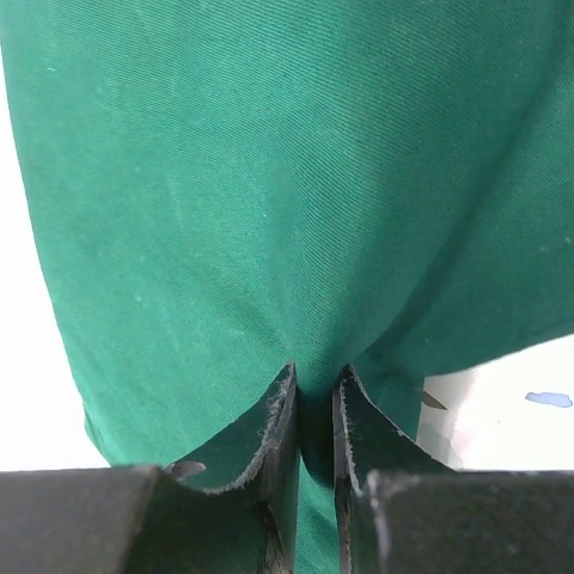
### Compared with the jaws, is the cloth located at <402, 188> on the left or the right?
right

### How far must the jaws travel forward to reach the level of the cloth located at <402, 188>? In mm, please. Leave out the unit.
12

